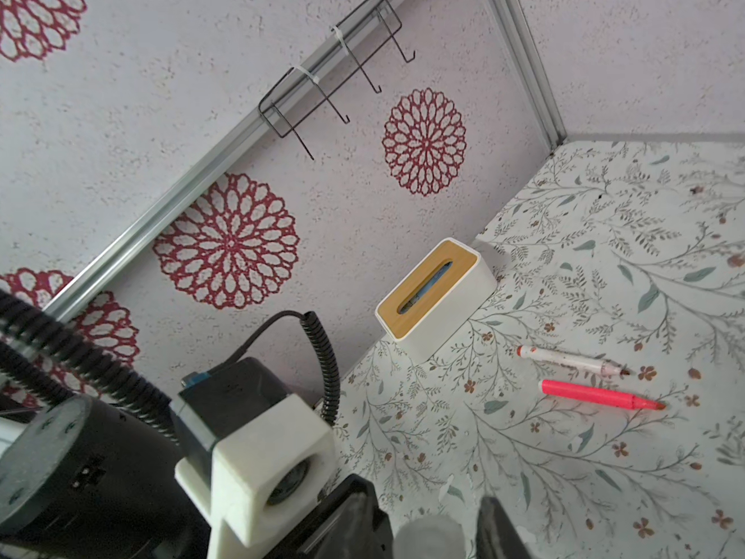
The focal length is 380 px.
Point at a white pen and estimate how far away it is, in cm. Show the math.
Position in the image: (604, 367)
Endpoints: (516, 352), (622, 371)
Size in the image = √((622 − 516)² + (371 − 352)²) = 108 px
True size ≈ 12.0 cm
Depth = focal length × true size / size in the image = 380 × 12.0 / 108 = 42.2 cm
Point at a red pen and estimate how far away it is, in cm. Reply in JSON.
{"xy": [582, 392], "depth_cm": 39.4}
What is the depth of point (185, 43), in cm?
49.9
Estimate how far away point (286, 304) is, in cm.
67.4
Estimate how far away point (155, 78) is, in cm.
49.7
